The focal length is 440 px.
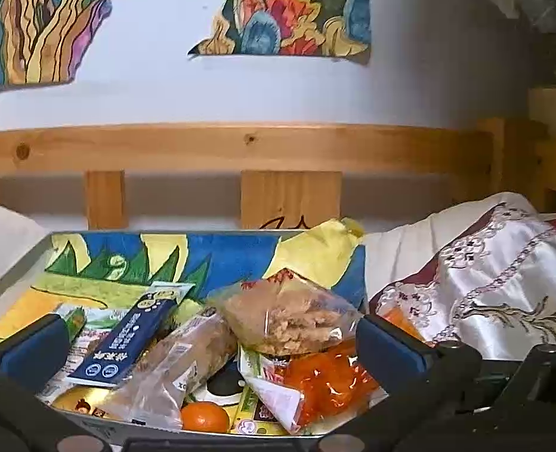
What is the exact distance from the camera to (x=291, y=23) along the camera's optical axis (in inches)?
21.06

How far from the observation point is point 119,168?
1.623 ft

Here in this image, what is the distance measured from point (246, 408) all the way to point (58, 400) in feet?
0.430

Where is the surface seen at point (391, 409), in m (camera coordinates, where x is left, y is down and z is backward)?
(-0.020, 0.031, -0.069)

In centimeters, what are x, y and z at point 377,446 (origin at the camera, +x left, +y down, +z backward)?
(-1.5, 3.2, -5.9)

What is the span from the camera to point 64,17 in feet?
1.650

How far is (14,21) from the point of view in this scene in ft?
1.623

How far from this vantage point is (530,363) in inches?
3.19

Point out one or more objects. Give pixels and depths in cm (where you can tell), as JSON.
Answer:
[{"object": "orange bag", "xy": [333, 381], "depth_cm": 26.4}, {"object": "clear cracker bag", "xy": [285, 319]}, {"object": "wooden bed rail", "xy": [184, 148], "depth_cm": 49.5}, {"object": "mandarin", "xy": [204, 417], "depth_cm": 24.9}]

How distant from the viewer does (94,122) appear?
0.546 metres

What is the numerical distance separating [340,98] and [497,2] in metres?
0.249

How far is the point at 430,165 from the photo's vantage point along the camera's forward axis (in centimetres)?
52.3

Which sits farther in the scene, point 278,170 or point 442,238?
point 278,170

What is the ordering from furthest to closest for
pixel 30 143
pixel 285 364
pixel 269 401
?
pixel 30 143 → pixel 285 364 → pixel 269 401

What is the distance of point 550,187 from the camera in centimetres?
46.5

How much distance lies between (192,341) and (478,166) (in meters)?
0.420

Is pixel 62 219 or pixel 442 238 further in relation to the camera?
pixel 62 219

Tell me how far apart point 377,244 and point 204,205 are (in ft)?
0.711
